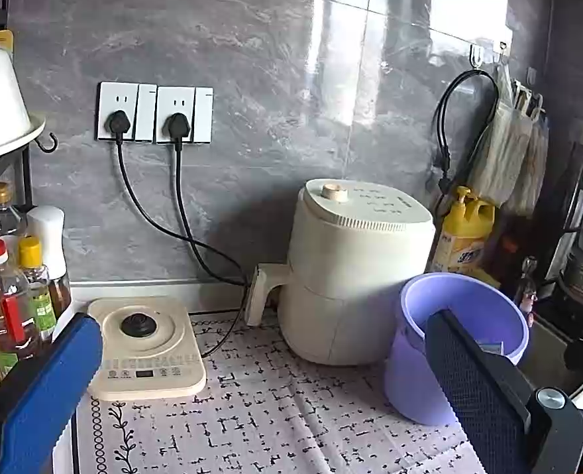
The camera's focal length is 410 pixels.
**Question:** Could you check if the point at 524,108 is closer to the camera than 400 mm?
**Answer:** No.

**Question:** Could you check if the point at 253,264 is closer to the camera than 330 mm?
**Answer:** No.

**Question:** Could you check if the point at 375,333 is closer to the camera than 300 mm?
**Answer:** No.

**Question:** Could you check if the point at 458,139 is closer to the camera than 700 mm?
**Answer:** No.

